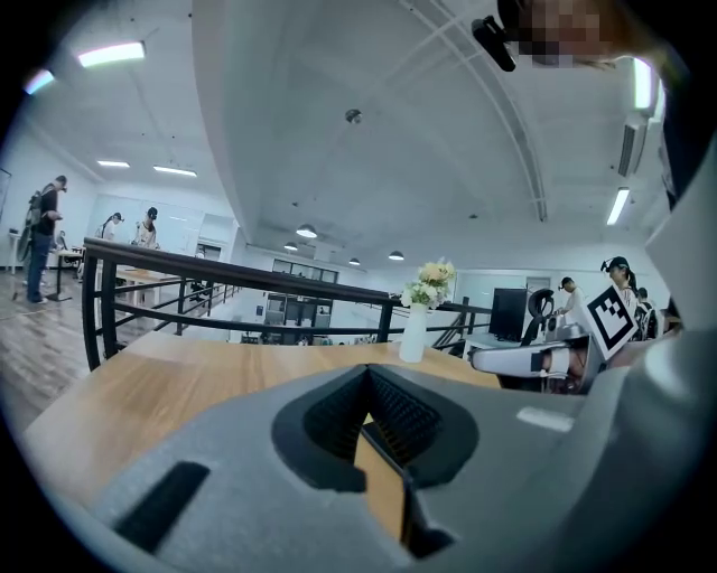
the point at (343, 194) depth estimate: 3.64 m
the point at (485, 207) depth from viewpoint: 3.20 m
vase visible: yes
